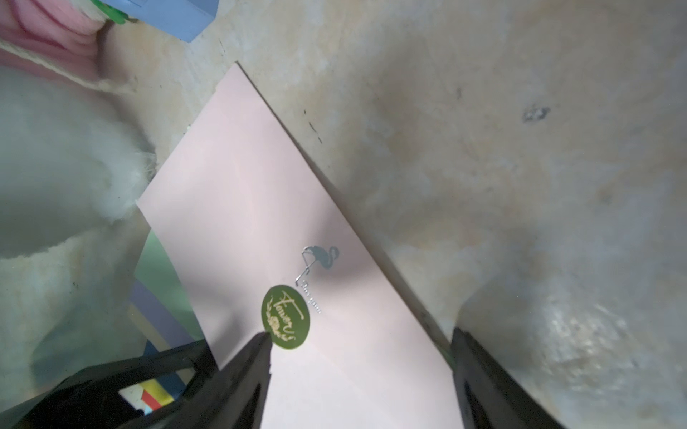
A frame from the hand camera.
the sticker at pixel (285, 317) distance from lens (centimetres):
13.2
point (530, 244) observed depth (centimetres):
8.5
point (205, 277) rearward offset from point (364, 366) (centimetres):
4.2
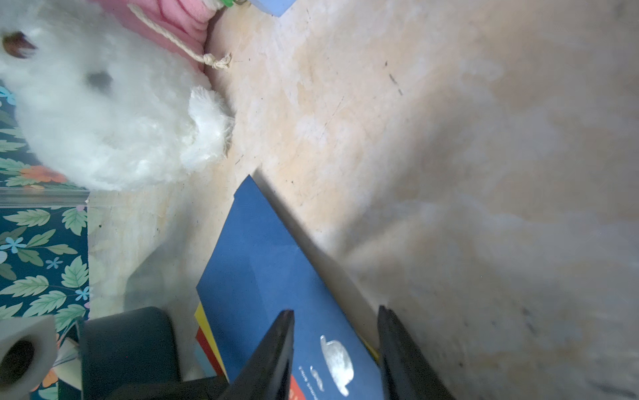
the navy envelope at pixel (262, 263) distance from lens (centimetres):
14.0
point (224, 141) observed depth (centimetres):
17.2
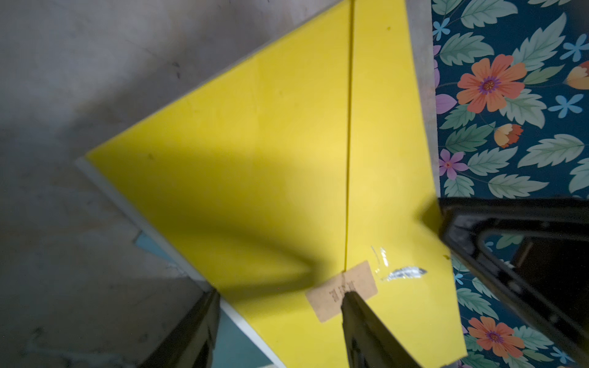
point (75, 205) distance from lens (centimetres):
6.7
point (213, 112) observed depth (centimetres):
7.0
